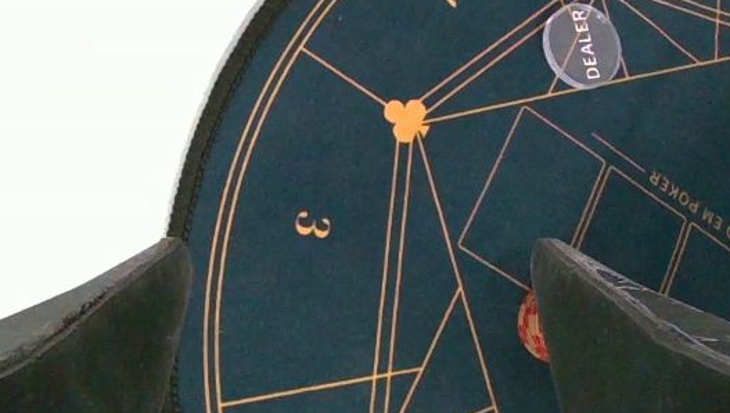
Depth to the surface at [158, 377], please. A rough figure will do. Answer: The camera is 0.13 metres from the surface at [158, 377].
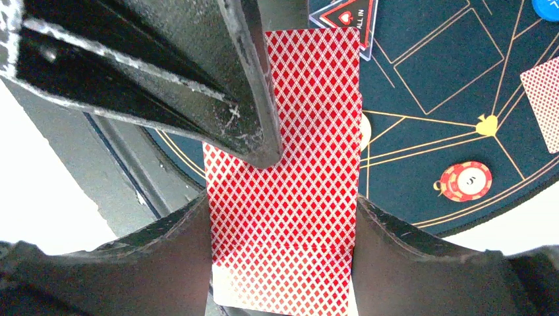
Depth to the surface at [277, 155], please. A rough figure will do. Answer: The camera is 0.10 metres from the surface at [277, 155].
